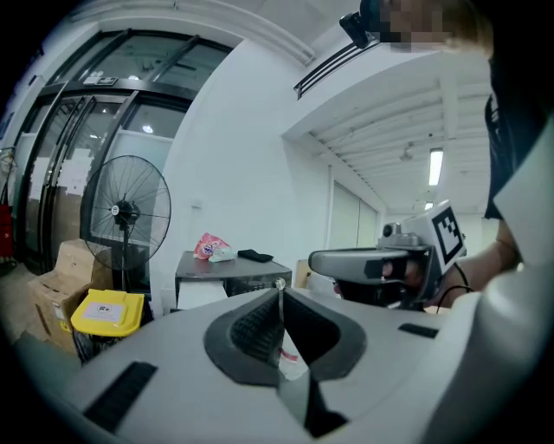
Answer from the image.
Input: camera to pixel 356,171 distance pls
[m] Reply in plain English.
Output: Relative to the camera, pixel 356,171 sits at a depth of 2.626 m.
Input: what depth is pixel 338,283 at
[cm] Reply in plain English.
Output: The estimated depth of pixel 338,283 from the camera is 15.0 cm.
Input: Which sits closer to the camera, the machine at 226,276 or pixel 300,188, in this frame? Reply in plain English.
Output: Looking at the machine at 226,276 and pixel 300,188, the camera sits closer to the machine at 226,276.
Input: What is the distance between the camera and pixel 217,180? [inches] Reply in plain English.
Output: The range from the camera to pixel 217,180 is 47.6 in.
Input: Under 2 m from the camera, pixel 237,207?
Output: yes
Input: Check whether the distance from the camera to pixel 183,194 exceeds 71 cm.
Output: yes
